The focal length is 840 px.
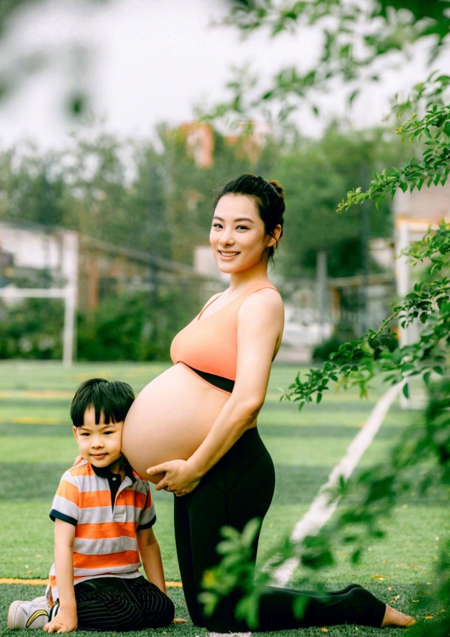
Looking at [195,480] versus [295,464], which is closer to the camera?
[195,480]

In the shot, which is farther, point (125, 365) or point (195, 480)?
point (125, 365)

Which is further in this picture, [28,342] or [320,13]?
[28,342]

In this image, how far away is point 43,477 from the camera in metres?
6.77

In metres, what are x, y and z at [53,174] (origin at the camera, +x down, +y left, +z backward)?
(-0.27, 0.32, -1.58)

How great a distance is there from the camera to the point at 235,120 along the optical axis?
62.3 inches

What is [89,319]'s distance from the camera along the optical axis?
28781 millimetres

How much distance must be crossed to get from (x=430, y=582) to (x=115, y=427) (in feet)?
5.83

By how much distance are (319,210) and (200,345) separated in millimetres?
28770

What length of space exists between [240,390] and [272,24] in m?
1.59

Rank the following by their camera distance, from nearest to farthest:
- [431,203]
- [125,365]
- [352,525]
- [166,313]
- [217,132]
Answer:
1. [352,525]
2. [217,132]
3. [431,203]
4. [125,365]
5. [166,313]

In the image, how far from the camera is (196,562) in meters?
2.67

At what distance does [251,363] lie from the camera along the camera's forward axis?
99.0 inches

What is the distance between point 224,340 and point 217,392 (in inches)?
6.5

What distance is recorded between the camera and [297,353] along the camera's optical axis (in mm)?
32500

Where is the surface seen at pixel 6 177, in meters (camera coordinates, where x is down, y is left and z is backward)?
(-0.28, 0.44, -1.69)

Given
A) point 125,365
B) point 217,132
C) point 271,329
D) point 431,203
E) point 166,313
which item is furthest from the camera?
point 166,313

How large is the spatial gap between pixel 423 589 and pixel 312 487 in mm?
5247

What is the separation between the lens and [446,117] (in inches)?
87.3

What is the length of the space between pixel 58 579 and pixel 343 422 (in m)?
8.65

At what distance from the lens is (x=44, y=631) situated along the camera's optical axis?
2.86 metres

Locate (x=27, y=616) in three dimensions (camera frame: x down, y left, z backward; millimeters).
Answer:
(1044, 690, -2932)

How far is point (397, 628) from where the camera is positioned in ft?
9.68
